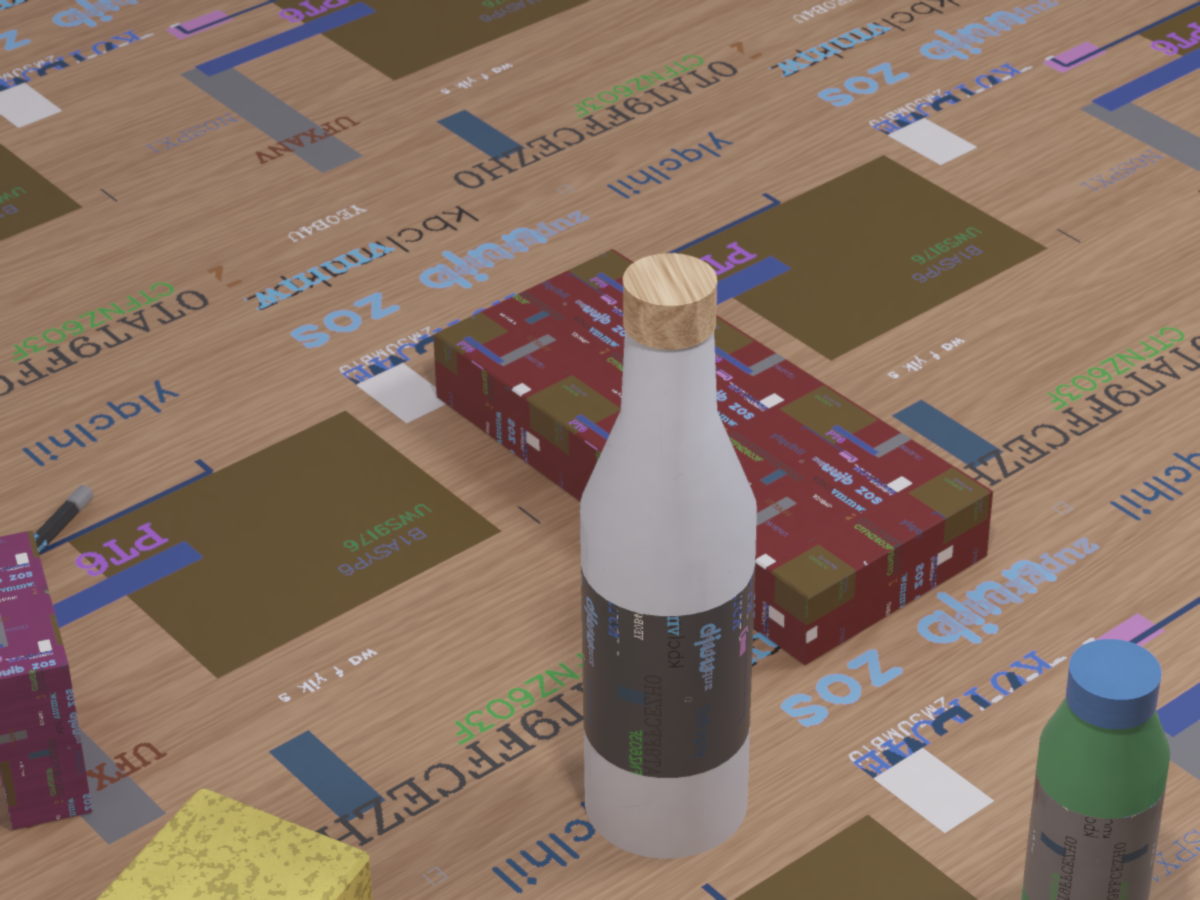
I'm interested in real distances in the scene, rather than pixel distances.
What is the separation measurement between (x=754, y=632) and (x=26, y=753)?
0.29 m

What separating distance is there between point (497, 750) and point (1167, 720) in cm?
25.5

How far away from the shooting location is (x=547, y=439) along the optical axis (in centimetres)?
119.5

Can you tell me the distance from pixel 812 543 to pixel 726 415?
0.09 m

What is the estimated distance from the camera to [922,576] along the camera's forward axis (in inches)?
44.84

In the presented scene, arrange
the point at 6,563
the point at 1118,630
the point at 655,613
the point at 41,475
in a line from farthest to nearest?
the point at 41,475
the point at 1118,630
the point at 6,563
the point at 655,613

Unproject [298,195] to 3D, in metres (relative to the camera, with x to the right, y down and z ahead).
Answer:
(-0.146, -0.124, 1.389)

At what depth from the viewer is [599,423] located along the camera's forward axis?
1.18m

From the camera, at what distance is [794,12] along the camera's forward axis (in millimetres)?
1531

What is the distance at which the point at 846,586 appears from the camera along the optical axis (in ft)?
3.63

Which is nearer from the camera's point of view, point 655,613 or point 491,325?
point 655,613

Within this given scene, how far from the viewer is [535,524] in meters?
1.19

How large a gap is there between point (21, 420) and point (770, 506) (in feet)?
1.11

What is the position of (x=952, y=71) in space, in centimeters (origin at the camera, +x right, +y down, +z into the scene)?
(18.2, -19.6, 148.0)

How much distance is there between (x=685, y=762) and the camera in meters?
1.00

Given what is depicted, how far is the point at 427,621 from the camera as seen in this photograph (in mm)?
1136

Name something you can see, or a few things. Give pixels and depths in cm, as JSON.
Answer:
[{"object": "bottle", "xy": [1099, 780], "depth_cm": 94.1}]

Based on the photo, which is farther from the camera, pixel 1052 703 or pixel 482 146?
pixel 482 146
